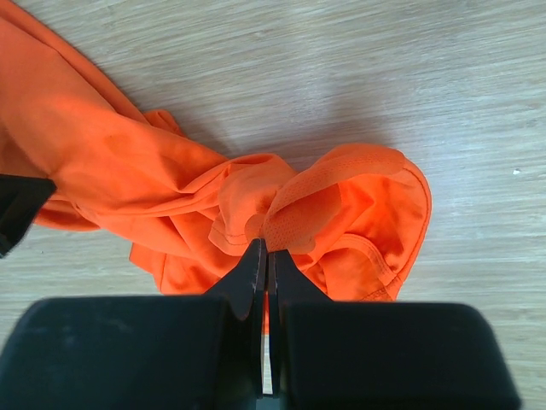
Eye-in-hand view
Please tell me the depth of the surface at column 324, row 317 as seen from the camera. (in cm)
3.4 cm
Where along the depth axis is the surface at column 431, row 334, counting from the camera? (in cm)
3.3 cm
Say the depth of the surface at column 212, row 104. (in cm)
28.3 cm
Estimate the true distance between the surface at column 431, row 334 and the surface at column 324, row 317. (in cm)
1.1 cm
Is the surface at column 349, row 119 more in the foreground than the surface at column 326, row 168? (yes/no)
No
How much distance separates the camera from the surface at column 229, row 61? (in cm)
26.7 cm
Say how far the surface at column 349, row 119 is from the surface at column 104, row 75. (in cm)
21.6 cm
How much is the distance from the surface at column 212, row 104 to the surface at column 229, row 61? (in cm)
3.7 cm
